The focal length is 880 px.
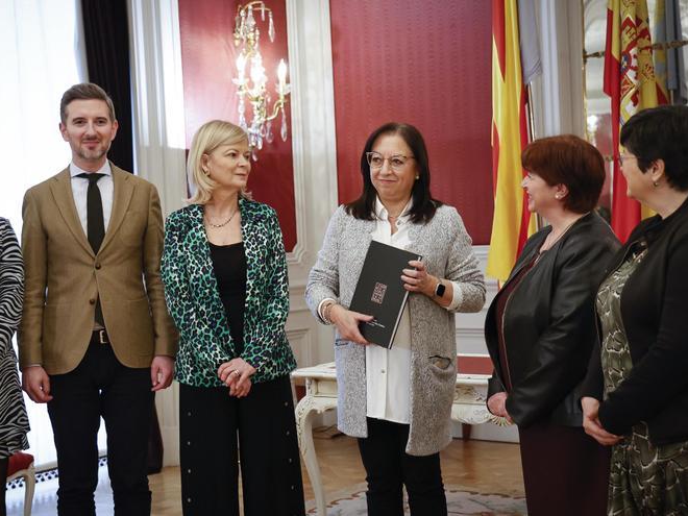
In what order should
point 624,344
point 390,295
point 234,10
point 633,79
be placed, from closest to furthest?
point 624,344 < point 390,295 < point 633,79 < point 234,10

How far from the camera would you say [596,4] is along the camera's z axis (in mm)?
5012

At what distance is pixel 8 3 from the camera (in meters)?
4.56

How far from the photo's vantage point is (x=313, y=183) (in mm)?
6001

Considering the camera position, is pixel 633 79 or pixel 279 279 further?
pixel 633 79

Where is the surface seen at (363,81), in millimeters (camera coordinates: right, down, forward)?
(127, -1161, 5817)

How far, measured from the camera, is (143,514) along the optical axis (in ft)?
8.94

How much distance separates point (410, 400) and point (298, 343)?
11.0 ft

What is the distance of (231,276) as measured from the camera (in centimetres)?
262

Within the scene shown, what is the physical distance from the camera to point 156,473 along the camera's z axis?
4.93 metres

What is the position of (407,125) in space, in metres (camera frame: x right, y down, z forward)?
(0.20, -0.41, 2.76)

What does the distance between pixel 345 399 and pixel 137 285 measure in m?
0.76

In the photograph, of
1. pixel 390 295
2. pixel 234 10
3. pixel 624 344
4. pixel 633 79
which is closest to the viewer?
pixel 624 344

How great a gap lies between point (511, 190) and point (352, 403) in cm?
251

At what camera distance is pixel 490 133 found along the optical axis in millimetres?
5358

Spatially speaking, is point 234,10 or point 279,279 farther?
point 234,10

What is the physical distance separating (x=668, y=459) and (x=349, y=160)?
423 cm

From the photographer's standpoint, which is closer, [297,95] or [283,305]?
[283,305]

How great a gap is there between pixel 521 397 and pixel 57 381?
1403 millimetres

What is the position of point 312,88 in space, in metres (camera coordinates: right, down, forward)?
(-0.22, -1.16, 5.99)

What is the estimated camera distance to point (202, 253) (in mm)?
2598

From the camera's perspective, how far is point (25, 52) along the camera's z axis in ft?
15.2

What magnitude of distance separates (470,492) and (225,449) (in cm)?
204
